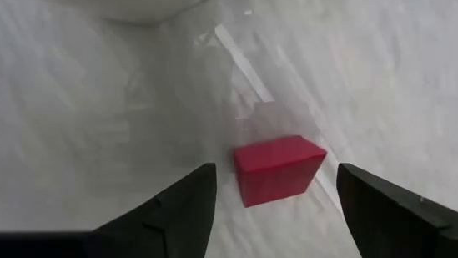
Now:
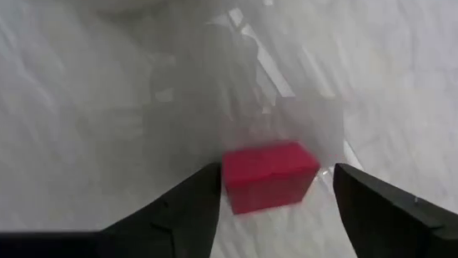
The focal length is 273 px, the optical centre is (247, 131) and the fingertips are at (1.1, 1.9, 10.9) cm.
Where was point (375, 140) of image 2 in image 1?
[367, 134]
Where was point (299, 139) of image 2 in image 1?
[302, 133]
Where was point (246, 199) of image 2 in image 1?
[258, 188]
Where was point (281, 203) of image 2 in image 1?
[288, 192]
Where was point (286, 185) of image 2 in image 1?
[294, 174]
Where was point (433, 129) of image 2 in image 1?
[416, 122]
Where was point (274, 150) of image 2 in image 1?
[279, 144]
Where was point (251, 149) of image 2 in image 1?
[258, 142]
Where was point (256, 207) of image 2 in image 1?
[265, 197]
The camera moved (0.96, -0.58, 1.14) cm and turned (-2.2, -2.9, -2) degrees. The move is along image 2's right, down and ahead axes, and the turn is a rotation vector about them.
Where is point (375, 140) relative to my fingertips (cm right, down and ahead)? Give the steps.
Match in image 1: (367, 134)
Lens distortion: small
Without the rotation = (367, 134) rotated by (2.2, 2.9, 2) degrees = (384, 128)
Parallax in y = 128 - 140 = -12 px
Pixels from centre = 128 - 131 = -3 px
Depth = (focal length * move down - pixels from centre * move ahead) / parallax = (273 * (-0.58) - (-3) * 1.14) / (-12) = (-158.34 - (-3.42)) / (-12) = -154.92 / (-12) = 12.9 cm
Right of the camera = (x - centre x) * depth / focal length = (375 - 247) * 12.9 / 273 = 6.0 cm
Down from the camera = (y - centre y) * depth / focal length = (140 - 131) * 12.9 / 273 = 0.4 cm
Offset = (right, down, depth) - fingertips = (6.0, 0.4, 12.9) - (1.1, 1.9, 10.9) = (4.9, -1.5, 2.0) cm
Would the fingertips close on that exact spot? no
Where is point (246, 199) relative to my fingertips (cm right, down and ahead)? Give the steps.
Match in image 1: (258, 188)
Lens distortion: small
Without the rotation = (258, 188) rotated by (2.2, 2.9, 2) degrees = (270, 178)
Parallax in x = 270 - 246 = 24 px
Pixels from centre = 270 - 247 = 23 px
Depth = (focal length * move right - pixels from centre * move ahead) / parallax = (273 * 0.96 - 23 * 1.14) / 24 = (262.08 - 26.22) / 24 = 235.86 / 24 = 9.8 cm
Right of the camera = (x - centre x) * depth / focal length = (246 - 247) * 9.8 / 273 = 0.0 cm
Down from the camera = (y - centre y) * depth / focal length = (199 - 131) * 9.8 / 273 = 2.4 cm
Offset = (right, down, depth) - fingertips = (0.0, 2.4, 9.8) - (1.1, 1.9, 10.9) = (-1.1, 0.5, -1.1) cm
Would the fingertips close on that exact spot? yes
